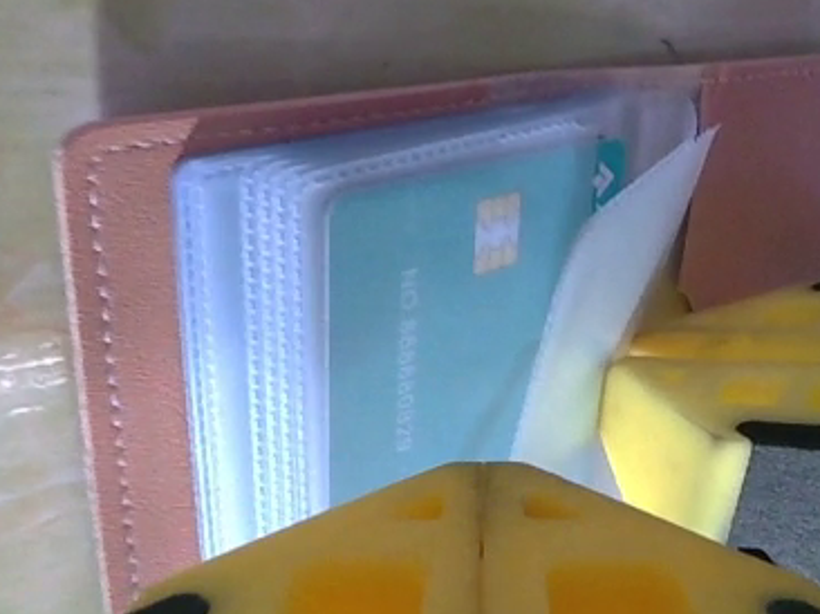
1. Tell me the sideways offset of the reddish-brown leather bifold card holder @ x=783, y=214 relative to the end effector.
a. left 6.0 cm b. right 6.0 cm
b
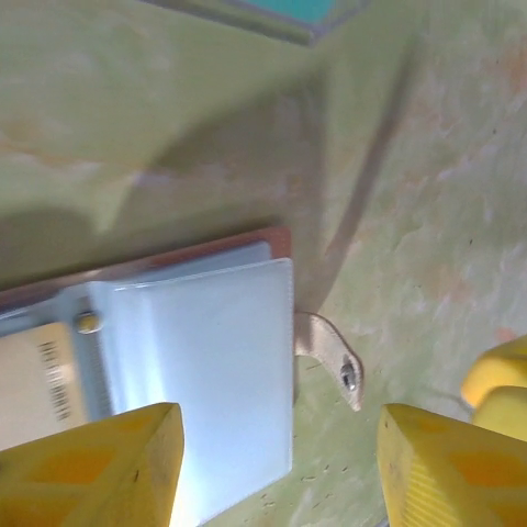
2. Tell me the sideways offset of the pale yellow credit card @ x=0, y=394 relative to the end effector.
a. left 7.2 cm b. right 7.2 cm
a
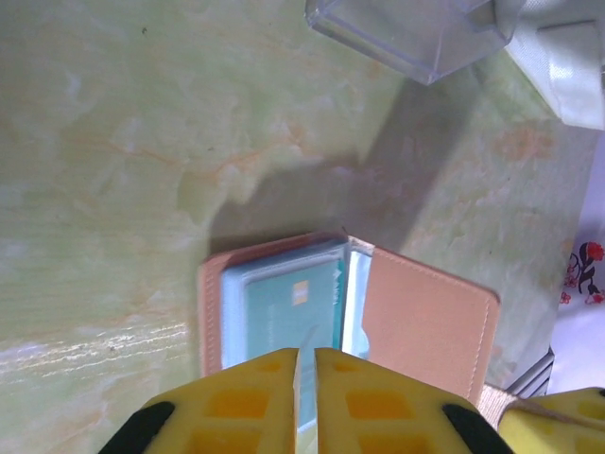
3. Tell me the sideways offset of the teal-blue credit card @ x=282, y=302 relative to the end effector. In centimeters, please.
Left 1.1 cm
